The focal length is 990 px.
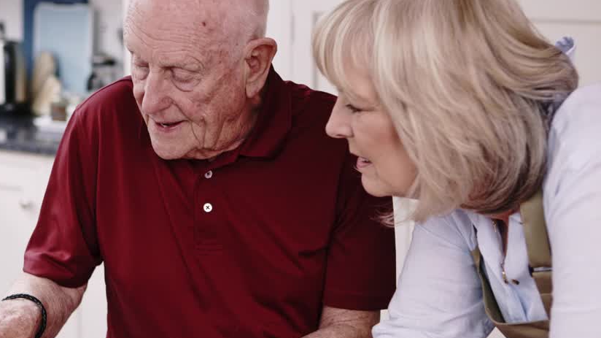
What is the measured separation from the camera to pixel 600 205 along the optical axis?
1059 millimetres

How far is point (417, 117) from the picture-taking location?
1.15 metres

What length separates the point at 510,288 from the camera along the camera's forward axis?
51.6 inches

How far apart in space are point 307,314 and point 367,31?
682 millimetres

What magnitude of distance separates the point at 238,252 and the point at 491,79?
2.18 feet

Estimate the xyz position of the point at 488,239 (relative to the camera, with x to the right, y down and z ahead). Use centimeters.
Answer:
(25, 9, 131)

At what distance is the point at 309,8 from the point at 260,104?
113 cm

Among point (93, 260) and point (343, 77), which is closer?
point (343, 77)

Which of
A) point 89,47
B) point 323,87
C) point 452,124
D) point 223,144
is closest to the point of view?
point 452,124

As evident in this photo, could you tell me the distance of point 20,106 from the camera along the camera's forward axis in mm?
3768

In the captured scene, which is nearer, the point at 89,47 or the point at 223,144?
the point at 223,144

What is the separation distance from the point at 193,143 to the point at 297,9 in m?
1.26

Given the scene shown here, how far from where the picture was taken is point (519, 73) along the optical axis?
3.80ft

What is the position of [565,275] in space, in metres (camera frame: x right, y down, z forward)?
(0.28, 0.11, 1.08)

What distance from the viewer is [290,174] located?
1691 millimetres

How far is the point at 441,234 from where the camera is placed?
136 cm

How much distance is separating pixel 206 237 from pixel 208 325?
0.50 ft

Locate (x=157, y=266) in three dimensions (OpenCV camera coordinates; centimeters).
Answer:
(-25, 17, 169)

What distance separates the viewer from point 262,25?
1.63 meters

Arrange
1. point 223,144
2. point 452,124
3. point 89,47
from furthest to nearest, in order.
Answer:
point 89,47, point 223,144, point 452,124

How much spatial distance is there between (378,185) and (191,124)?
0.46 m

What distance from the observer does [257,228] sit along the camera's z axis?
168 centimetres

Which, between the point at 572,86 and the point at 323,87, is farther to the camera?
the point at 323,87
